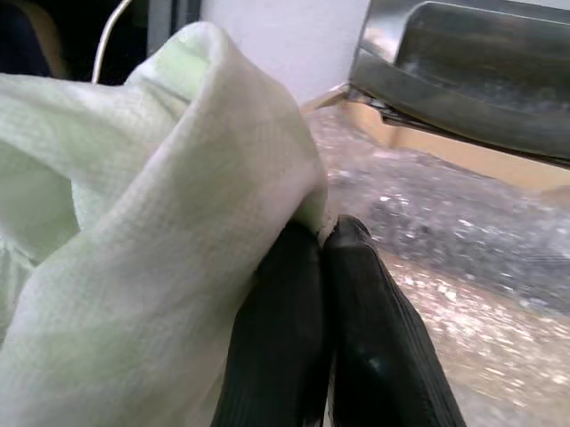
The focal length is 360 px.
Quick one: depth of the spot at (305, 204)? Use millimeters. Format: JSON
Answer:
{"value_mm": 75}
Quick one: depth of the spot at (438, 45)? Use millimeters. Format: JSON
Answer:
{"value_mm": 491}
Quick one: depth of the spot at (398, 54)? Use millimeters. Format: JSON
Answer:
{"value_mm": 503}
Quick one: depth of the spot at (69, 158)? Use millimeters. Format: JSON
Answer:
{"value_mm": 61}
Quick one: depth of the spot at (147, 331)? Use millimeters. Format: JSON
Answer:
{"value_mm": 61}
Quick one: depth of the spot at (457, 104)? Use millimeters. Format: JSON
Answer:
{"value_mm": 501}
